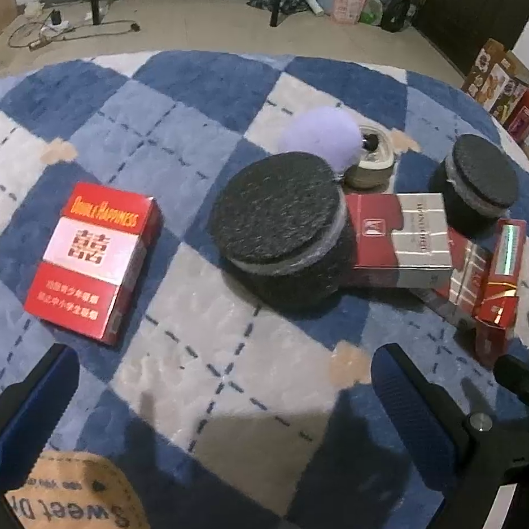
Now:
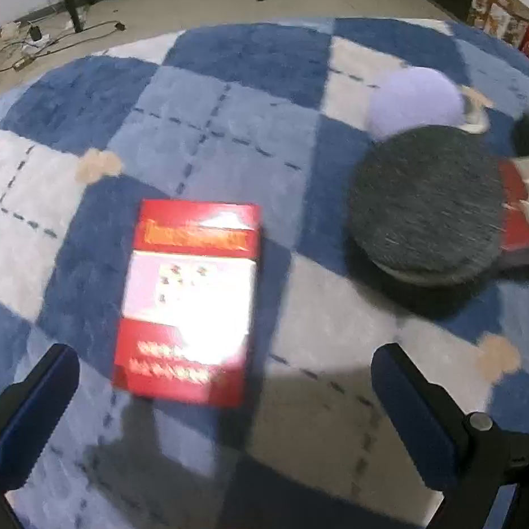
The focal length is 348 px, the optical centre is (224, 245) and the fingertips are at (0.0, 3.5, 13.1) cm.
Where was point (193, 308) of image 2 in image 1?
[90, 263]
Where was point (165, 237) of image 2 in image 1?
[84, 210]
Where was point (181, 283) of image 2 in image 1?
[86, 244]
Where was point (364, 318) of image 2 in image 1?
[226, 303]
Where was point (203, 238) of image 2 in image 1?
[109, 215]
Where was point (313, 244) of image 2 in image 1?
[198, 238]
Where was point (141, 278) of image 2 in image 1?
[60, 236]
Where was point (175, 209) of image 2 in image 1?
[98, 191]
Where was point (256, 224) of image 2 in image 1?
[149, 212]
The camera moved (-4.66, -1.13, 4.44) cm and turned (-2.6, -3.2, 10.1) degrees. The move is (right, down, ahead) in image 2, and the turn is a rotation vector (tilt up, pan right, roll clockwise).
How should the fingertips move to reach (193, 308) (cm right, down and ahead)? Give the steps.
In image 1: (90, 263)
Lens distortion: too large to triangulate
Depth by eye: about 13.2 cm
Right of the camera = (x - centre x) * depth / focal length = (193 - 224) * 13.2 / 348 = -1.2 cm
Down from the camera = (y - centre y) * depth / focal length = (308 - 245) * 13.2 / 348 = 2.4 cm
From the fingertips = (right, down, depth) - fingertips = (-1.2, 2.4, 13.2) - (0.0, 3.5, 13.1) = (-1.2, -1.1, 0.1) cm
Would the fingertips close on that exact spot? yes
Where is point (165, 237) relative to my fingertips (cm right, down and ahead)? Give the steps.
In image 1: (84, 210)
Lens distortion: too large to triangulate
Depth by eye: about 14.3 cm
Right of the camera = (x - centre x) * depth / focal length = (165 - 224) * 14.3 / 348 = -2.4 cm
Down from the camera = (y - centre y) * depth / focal length = (237 - 245) * 14.3 / 348 = -0.3 cm
From the fingertips = (right, down, depth) - fingertips = (-2.4, -0.3, 14.3) - (0.0, 3.5, 13.1) = (-2.4, -3.8, 1.2) cm
Would the fingertips close on that exact spot? no
